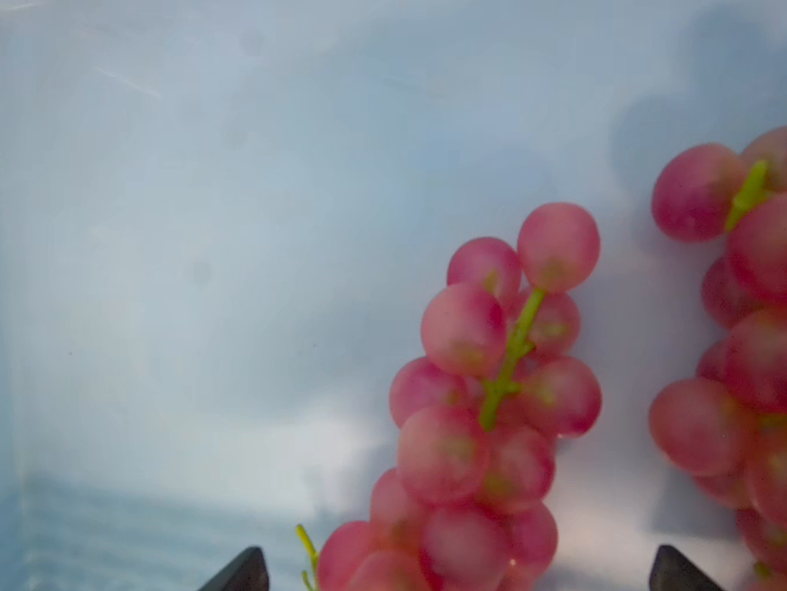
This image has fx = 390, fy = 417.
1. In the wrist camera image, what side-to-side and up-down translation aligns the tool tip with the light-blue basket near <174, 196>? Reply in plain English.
9.6 cm left and 7.0 cm up to line up with the light-blue basket near <174, 196>.
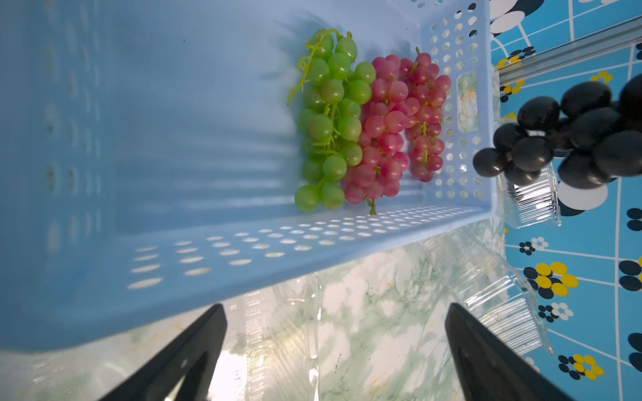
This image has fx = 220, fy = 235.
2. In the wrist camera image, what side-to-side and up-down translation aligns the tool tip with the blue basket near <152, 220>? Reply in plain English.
10.0 cm left and 1.6 cm up to line up with the blue basket near <152, 220>.
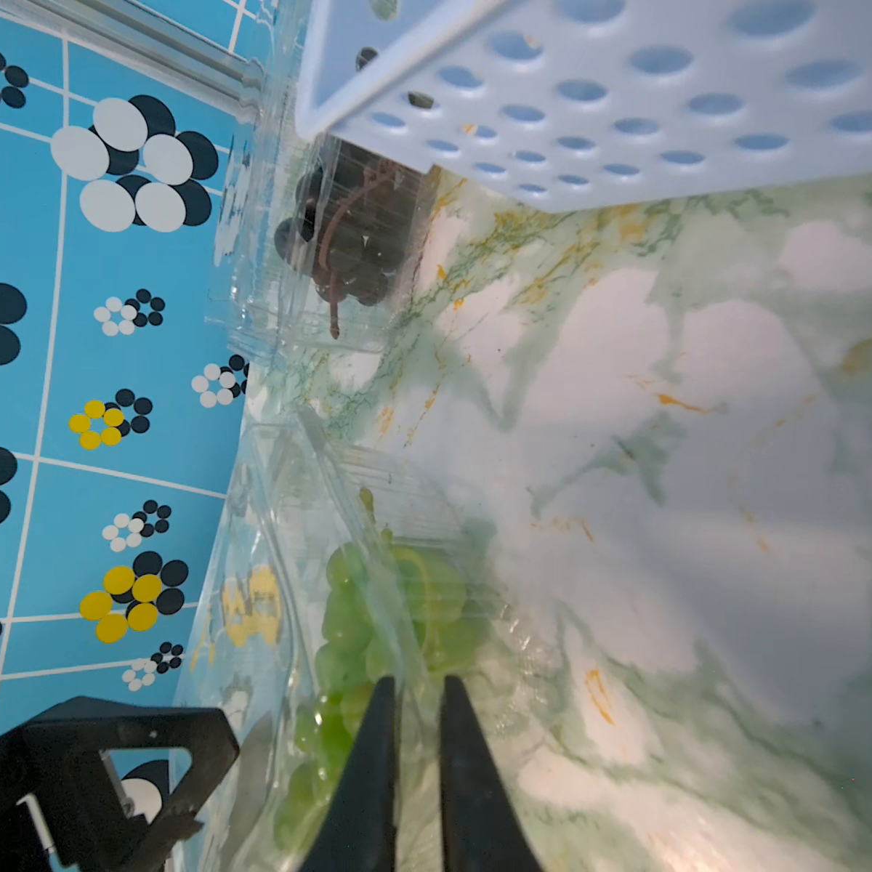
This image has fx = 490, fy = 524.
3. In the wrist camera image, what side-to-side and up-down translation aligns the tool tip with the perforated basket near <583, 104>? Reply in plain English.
3.1 cm right and 9.7 cm up to line up with the perforated basket near <583, 104>.
